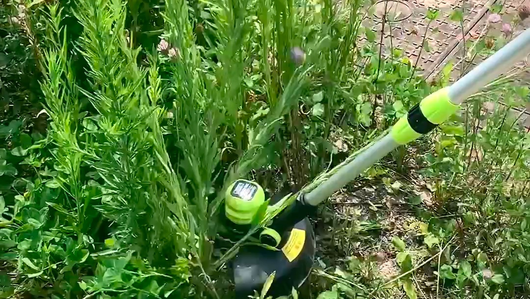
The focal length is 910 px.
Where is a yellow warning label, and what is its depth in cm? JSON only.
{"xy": [294, 244], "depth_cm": 153.1}
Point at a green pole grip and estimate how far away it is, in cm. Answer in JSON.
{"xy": [431, 113], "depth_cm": 134.1}
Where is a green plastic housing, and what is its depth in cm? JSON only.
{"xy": [243, 201], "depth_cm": 145.3}
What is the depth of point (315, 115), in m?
1.71
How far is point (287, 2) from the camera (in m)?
1.53
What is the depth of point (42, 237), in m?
1.51
